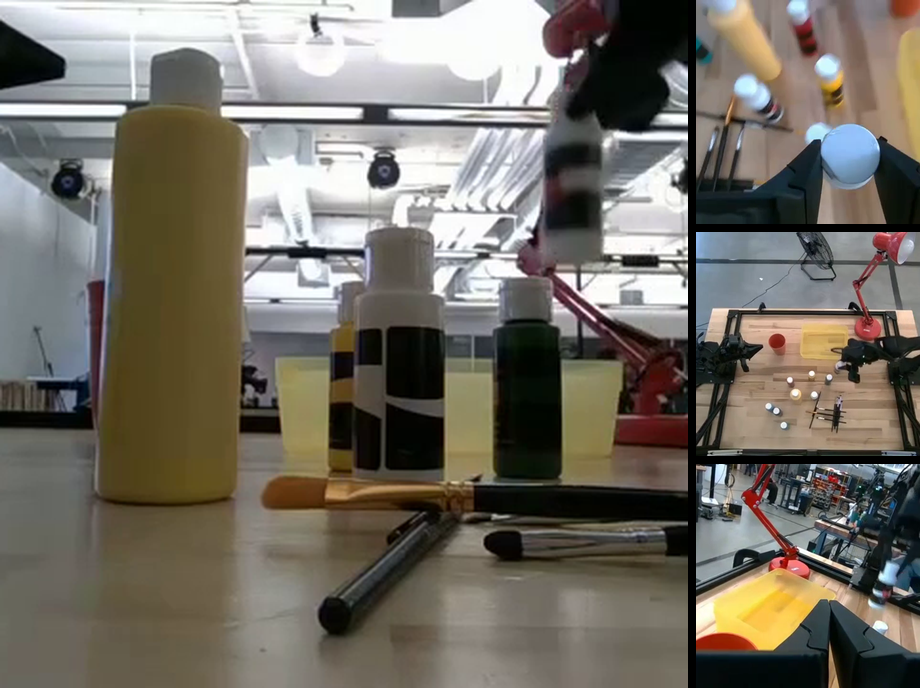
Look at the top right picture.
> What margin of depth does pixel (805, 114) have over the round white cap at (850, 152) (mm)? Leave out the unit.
241
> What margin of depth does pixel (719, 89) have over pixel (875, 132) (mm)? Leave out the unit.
80
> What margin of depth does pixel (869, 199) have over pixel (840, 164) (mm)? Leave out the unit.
180
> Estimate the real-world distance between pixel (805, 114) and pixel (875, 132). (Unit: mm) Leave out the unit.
113
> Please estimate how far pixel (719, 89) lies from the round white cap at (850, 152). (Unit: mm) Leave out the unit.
342
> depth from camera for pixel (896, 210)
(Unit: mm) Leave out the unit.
69
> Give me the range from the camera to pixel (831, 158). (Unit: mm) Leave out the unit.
87
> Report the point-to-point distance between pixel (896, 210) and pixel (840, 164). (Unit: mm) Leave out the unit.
28
